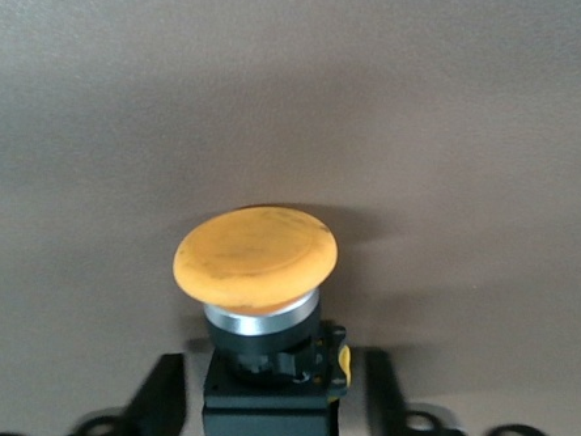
**Question:** Estimate how far from the lens point (183,418) is. Round it. Tell me briefly.
**Answer:** 6 inches or so.

**Question:** Estimate how far from the lens point (369,148) is. Round it. Tell me briefly.
**Answer:** 5 inches or so.

**Question:** Estimate how far from the lens point (359,12) is. Round it. Tell me briefly.
**Answer:** 4 inches or so.

**Question:** Estimate how far from the lens the yellow-orange button at (258,261) is. Round it. Tell me briefly.
**Answer:** 5 inches or so.

**Question:** Estimate how far from the lens point (132,145) is. Round it. Tell me briefly.
**Answer:** 5 inches or so.

**Question:** Estimate how far from the lens point (560,419) is. Round it. Tell me briefly.
**Answer:** 6 inches or so.

**Question:** Checking: how far is point (254,214) from my camera right now? Round it. Answer in a sentence.
**Answer:** The depth is 5 inches.

